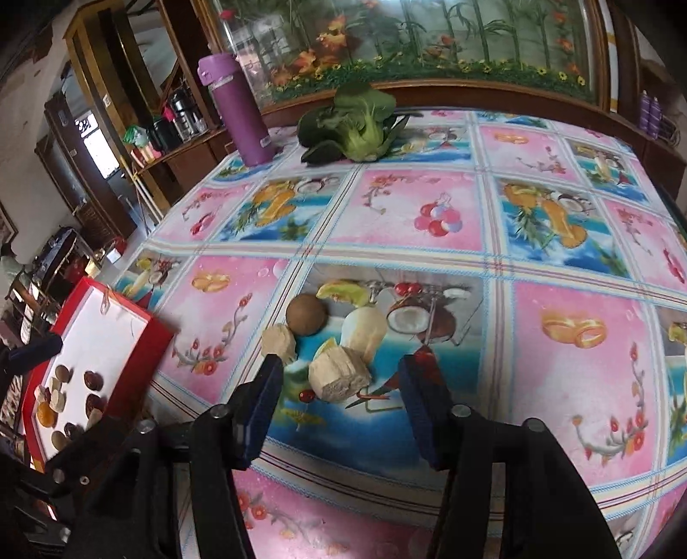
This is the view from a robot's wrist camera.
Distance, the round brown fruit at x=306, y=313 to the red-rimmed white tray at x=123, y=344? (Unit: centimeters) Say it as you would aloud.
Twenty-one centimetres.
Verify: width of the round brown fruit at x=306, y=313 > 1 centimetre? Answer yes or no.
Yes.
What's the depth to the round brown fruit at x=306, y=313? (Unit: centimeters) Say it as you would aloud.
Fifteen centimetres.
